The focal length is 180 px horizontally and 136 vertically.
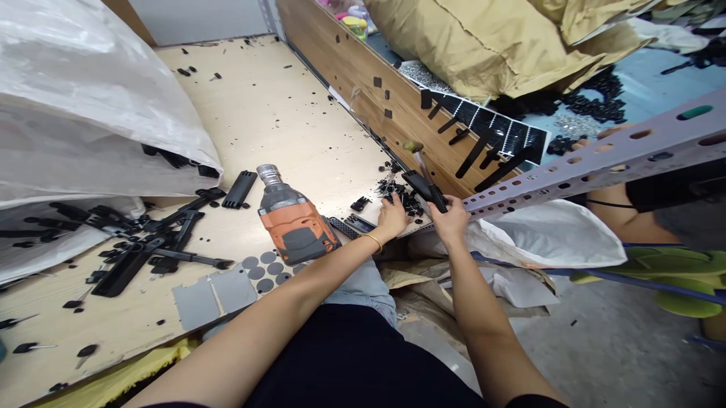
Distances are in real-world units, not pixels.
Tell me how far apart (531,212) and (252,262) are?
2.711 feet

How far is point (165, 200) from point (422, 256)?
964mm

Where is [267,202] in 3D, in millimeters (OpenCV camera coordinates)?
(-105, -6, 199)

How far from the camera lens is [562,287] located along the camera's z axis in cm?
111.2

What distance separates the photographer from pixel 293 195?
208 mm

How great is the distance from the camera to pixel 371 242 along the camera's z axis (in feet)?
1.009

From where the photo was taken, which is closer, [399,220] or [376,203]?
[399,220]

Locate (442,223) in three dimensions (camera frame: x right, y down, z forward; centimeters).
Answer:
(15.4, 4.1, 33.6)

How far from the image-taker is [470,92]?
517mm

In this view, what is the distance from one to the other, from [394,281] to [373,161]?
462 millimetres

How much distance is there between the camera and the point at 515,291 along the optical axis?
59.8 cm

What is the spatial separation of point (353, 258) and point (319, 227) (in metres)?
0.114

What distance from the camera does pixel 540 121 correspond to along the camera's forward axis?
0.606 metres

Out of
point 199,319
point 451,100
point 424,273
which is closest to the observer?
point 199,319

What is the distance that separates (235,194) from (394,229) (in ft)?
1.252

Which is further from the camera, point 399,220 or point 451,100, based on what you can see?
point 451,100

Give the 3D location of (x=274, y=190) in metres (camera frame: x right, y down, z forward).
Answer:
(-0.103, -0.026, 0.212)

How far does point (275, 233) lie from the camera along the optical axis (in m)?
0.194

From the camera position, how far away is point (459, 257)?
31.5 cm

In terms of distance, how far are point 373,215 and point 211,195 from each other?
38.7 centimetres

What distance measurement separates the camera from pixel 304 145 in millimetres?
513

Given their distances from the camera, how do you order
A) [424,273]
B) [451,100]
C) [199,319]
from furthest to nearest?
[424,273]
[451,100]
[199,319]
